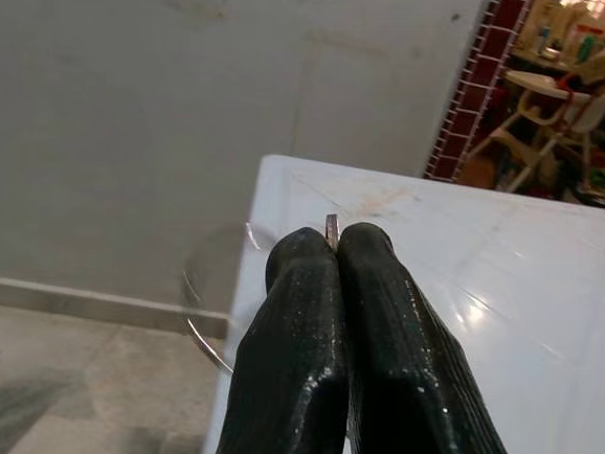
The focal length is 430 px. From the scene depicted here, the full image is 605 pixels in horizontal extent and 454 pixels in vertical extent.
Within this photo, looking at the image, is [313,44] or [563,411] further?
[313,44]

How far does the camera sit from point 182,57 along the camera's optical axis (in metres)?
0.885

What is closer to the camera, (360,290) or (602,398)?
(360,290)

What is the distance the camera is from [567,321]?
1.158 ft

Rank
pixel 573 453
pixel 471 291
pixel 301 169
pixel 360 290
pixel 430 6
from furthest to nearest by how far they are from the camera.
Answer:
1. pixel 430 6
2. pixel 301 169
3. pixel 471 291
4. pixel 573 453
5. pixel 360 290

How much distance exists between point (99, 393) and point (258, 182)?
846mm

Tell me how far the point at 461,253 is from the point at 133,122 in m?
0.791

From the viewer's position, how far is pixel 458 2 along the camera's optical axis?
816mm

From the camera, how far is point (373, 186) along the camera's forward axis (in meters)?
0.509

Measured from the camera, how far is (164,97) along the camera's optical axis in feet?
3.016

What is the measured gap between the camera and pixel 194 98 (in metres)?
0.917

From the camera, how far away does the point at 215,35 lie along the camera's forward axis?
0.866 meters

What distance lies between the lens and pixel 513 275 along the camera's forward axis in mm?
398

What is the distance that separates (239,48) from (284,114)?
0.521 ft

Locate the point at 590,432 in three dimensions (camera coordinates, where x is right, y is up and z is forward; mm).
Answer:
(178, -127, 260)

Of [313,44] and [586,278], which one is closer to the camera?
[586,278]

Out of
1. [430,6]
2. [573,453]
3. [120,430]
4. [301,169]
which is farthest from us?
[120,430]

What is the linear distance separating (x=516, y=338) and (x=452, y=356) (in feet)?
0.985

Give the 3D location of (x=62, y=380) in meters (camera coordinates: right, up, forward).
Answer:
(-0.589, -0.376, 1.043)

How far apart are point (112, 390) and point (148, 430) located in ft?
0.478

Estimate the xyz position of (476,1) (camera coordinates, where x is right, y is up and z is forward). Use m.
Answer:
(0.334, 0.432, 0.814)

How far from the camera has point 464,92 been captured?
85.5 cm

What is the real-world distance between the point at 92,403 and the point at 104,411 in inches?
1.49
